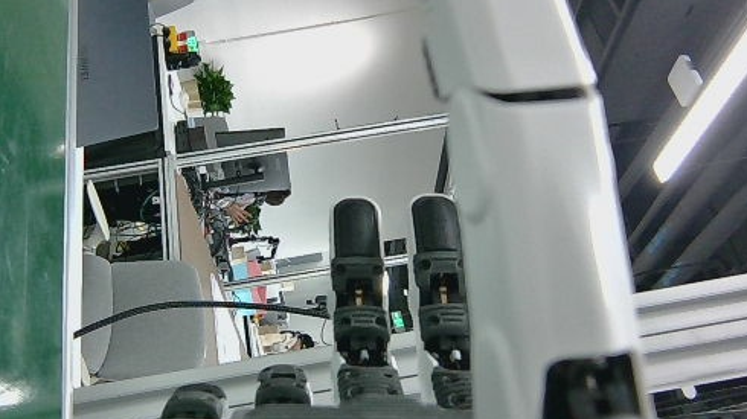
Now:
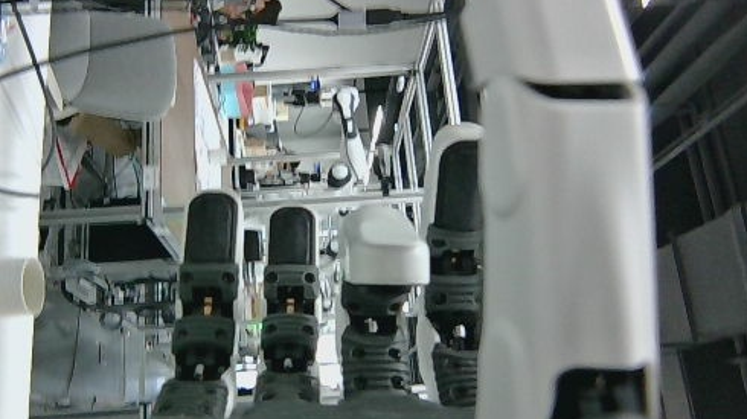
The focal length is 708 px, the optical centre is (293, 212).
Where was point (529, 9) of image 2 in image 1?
moved
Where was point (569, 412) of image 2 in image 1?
on the gripper
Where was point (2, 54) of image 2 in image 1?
out of view
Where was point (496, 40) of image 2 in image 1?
moved
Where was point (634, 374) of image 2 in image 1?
on the gripper
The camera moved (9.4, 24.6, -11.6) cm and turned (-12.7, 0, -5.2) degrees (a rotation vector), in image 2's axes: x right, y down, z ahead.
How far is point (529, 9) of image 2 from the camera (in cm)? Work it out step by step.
Same point in image 1: it moved, so can't triangulate
Depth by eye ~ 11.7 cm
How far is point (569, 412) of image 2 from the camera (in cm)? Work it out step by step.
Same point in image 1: it moves with the camera, so can't triangulate
Depth by eye ~ 10.4 cm
